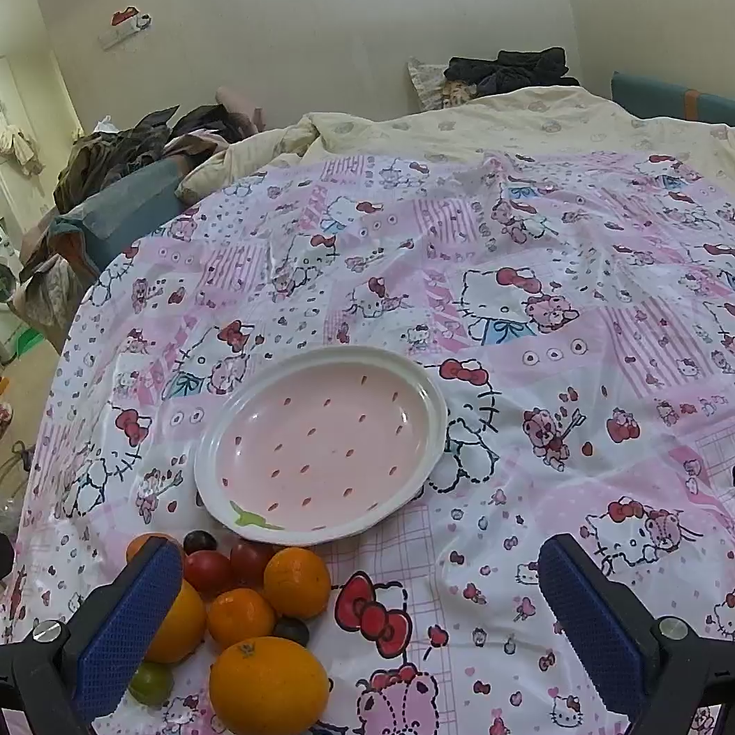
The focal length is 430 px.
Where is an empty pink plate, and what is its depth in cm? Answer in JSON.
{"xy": [421, 384], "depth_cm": 34.3}
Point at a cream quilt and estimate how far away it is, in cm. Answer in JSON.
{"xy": [587, 119], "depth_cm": 83.5}
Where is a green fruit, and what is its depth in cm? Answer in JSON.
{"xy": [149, 683], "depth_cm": 20.2}
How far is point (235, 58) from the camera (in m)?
1.107
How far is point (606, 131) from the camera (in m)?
0.773
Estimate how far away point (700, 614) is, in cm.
16.4
